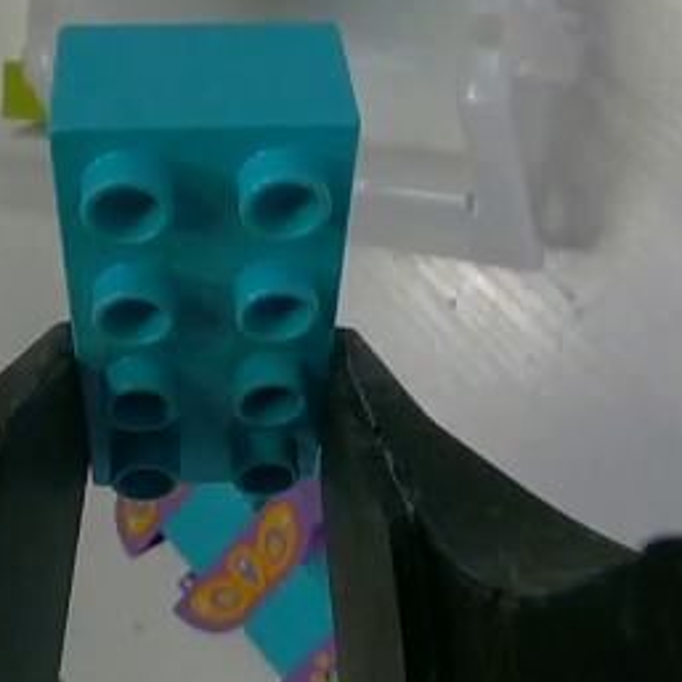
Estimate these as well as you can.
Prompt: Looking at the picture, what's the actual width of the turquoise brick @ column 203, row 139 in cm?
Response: approx. 3.1 cm

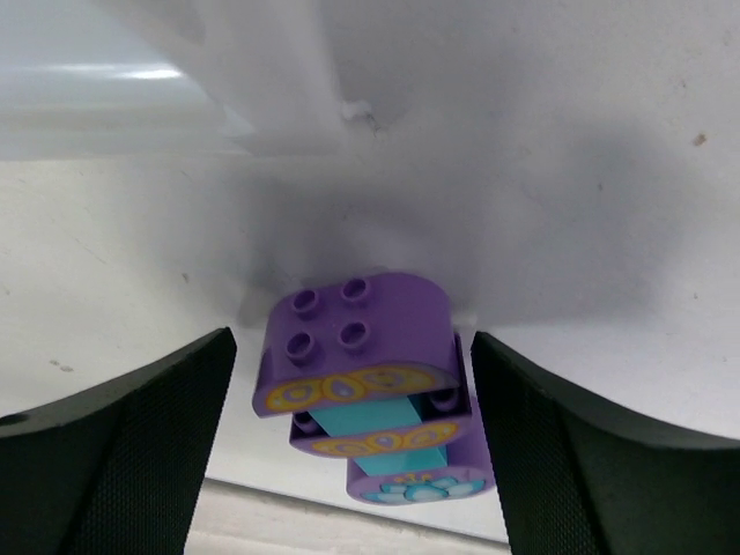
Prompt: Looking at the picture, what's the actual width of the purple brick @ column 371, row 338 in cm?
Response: approx. 3.4 cm

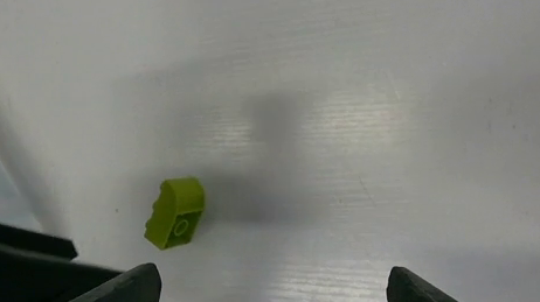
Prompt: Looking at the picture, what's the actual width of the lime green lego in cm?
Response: approx. 3.4 cm

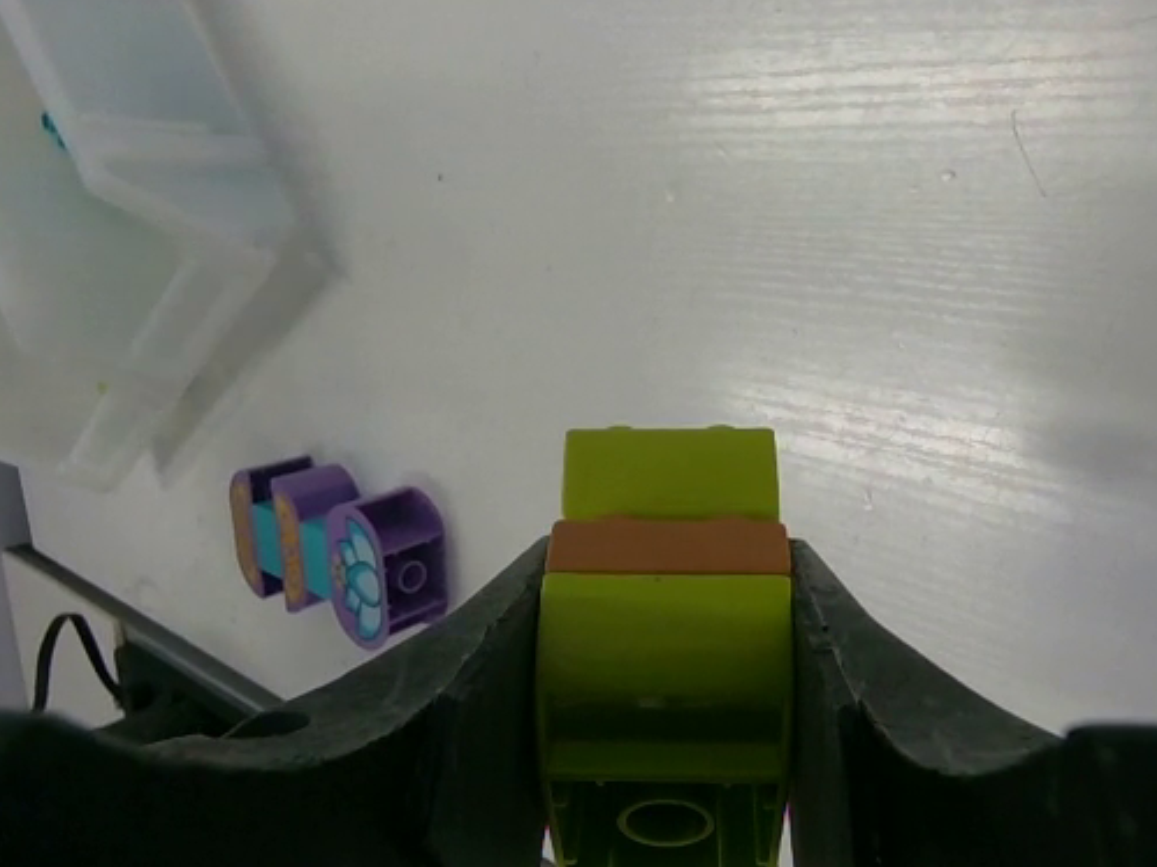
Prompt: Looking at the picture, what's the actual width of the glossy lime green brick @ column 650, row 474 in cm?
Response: approx. 1.4 cm

